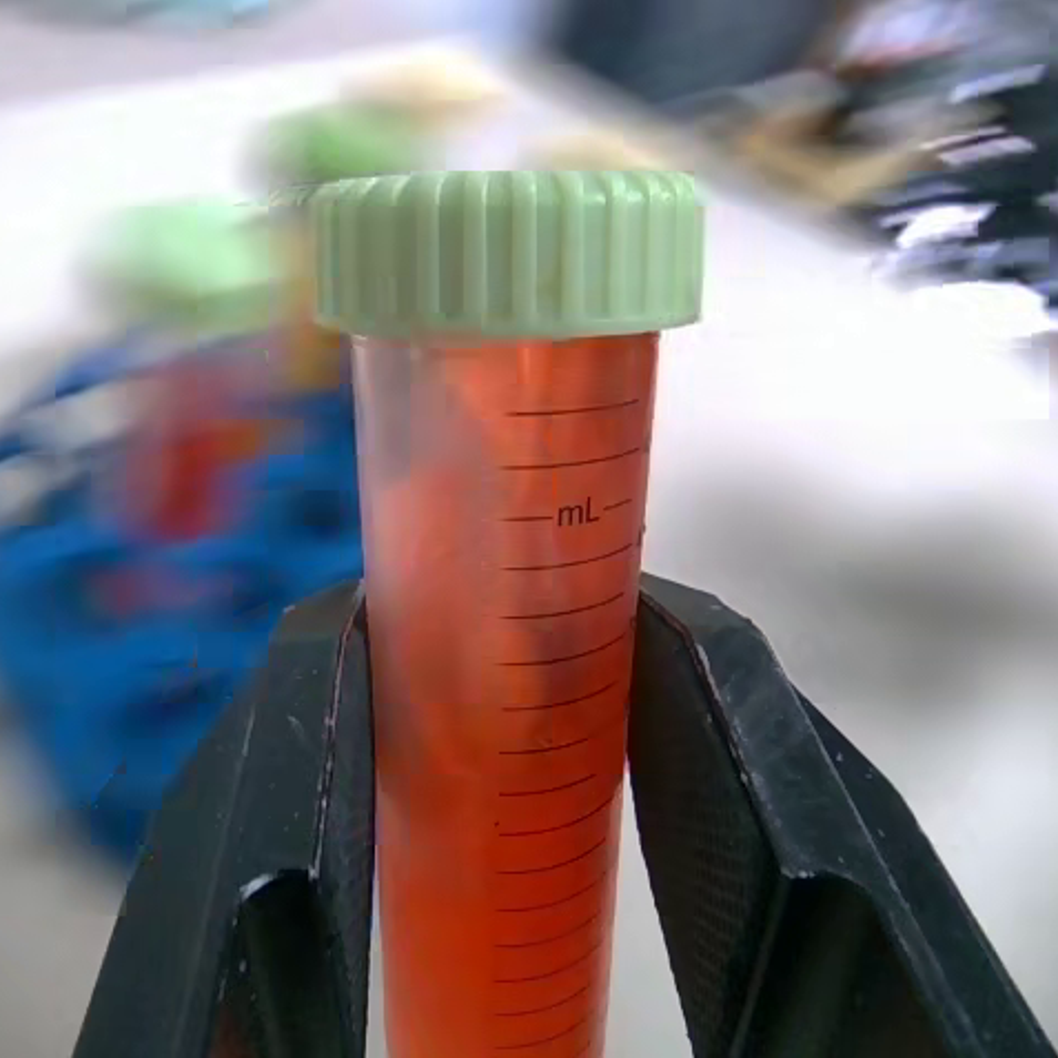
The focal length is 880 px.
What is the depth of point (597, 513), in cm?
7.4
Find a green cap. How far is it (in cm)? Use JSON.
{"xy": [491, 253], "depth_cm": 6.5}
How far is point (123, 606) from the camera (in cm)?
20.1
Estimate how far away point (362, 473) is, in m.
0.081
